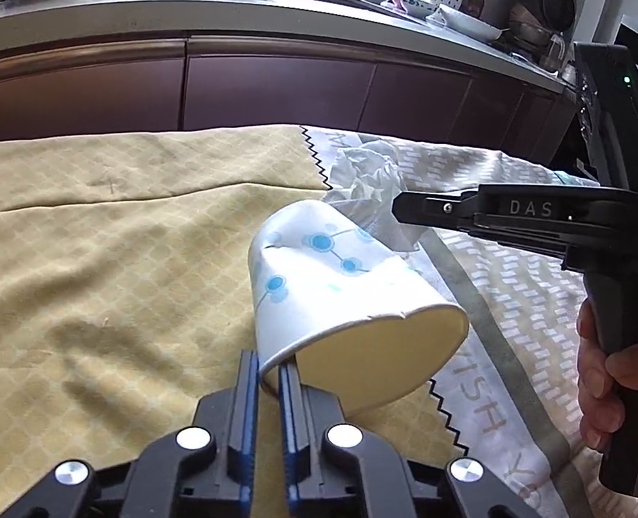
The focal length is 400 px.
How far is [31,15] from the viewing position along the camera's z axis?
0.892 ft

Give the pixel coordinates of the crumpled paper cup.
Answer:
(336, 295)

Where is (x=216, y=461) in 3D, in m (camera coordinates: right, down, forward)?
(-0.020, 0.041, 0.071)

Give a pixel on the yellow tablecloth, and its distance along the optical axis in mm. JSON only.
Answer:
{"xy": [17, 295], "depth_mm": 146}

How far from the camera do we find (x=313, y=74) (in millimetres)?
559

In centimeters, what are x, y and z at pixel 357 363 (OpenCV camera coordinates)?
(1.5, 3.7, 13.9)

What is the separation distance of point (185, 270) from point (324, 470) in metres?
0.142

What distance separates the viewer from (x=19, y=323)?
0.139m

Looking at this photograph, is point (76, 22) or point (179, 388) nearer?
point (179, 388)

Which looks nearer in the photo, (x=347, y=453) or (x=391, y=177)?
(x=347, y=453)

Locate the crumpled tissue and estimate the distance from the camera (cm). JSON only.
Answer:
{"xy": [368, 186], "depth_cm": 24.6}

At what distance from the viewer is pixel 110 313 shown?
0.159 metres

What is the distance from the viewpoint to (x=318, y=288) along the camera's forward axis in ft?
0.437

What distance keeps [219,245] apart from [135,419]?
106mm

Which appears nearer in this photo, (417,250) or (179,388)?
(179,388)

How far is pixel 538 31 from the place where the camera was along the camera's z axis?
4.553 feet

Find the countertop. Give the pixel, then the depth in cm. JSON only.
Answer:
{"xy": [133, 6], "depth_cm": 34.3}

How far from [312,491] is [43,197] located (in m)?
0.229

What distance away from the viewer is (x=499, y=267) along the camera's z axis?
0.278 metres

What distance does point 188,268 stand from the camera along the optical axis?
192 millimetres

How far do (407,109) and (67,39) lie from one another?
61.9 centimetres
